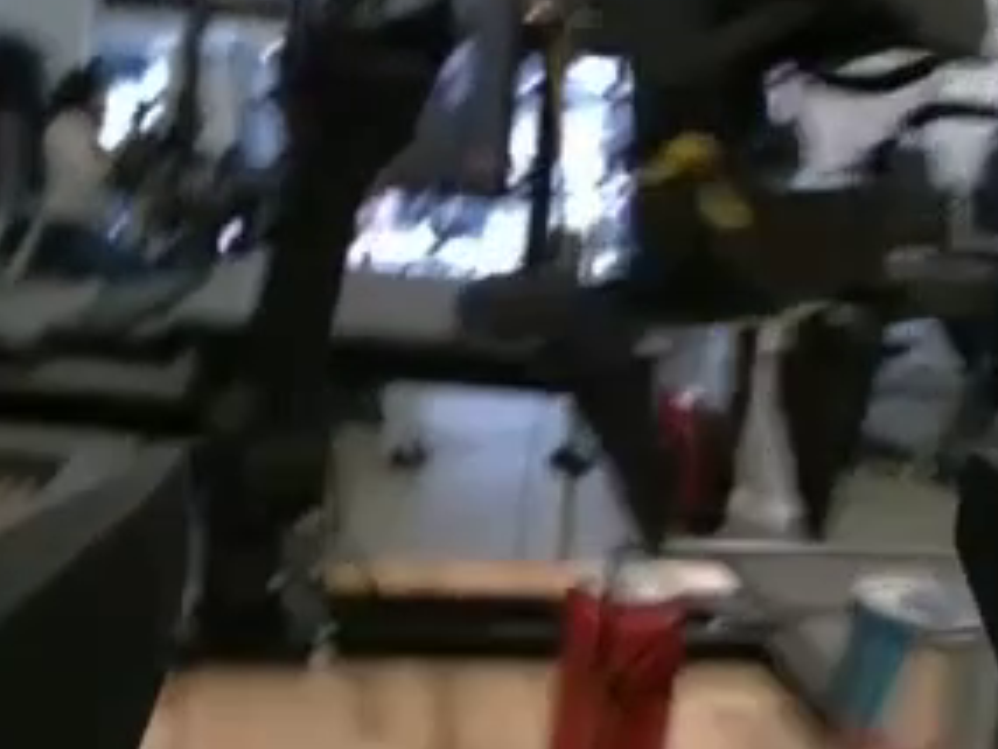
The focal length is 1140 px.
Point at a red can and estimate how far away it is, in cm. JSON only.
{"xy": [618, 621], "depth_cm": 57.5}
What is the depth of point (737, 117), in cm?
37.9
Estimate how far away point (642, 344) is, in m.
0.390
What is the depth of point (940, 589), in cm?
47.1
